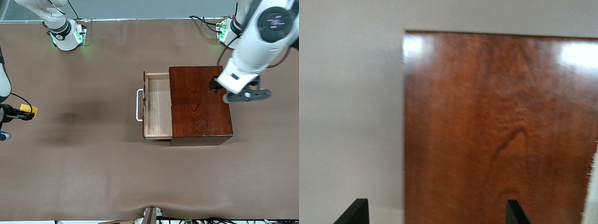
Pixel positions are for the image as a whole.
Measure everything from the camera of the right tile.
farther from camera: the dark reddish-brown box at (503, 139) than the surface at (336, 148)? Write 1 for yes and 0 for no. 0
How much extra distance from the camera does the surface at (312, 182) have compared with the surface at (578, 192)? 30.1 centimeters.
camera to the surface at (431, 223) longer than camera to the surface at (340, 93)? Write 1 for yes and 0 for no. 0
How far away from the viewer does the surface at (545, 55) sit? 28.3 centimeters.
